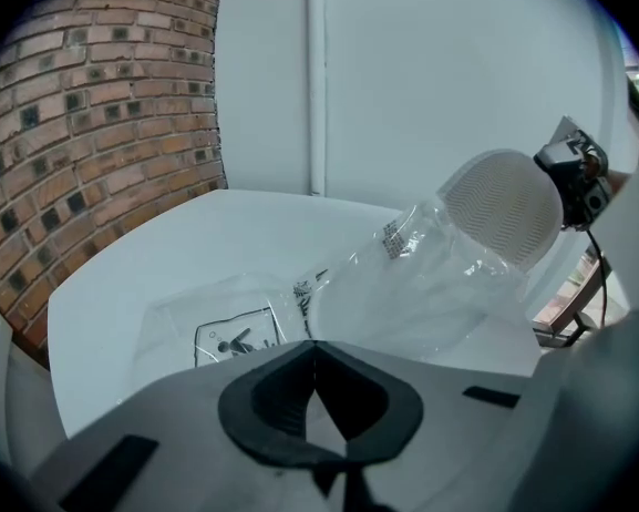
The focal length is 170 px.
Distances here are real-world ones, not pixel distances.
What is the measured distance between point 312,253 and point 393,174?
1.163 ft

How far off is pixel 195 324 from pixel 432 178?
556mm

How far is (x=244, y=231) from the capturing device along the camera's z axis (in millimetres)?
278

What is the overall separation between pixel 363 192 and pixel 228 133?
525 millimetres

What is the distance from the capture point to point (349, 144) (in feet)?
1.348

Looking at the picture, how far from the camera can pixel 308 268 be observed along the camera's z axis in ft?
0.667

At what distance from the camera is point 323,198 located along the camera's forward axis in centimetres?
43.8

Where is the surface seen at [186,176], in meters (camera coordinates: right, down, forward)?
(-0.441, -0.271, 0.442)

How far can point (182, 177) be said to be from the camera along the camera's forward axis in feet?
1.406

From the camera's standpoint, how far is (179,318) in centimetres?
13.0

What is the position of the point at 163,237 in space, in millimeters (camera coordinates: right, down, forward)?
(-309, -39, 258)

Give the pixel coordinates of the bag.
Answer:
(234, 335)

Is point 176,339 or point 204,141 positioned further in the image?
point 204,141

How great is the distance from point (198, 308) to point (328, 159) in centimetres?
47.9

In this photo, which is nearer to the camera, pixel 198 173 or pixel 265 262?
pixel 265 262

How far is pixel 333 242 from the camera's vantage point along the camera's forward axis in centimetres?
25.8

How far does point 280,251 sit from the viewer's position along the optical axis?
232 mm

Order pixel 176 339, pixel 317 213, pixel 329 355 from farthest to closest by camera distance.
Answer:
pixel 317 213 → pixel 176 339 → pixel 329 355
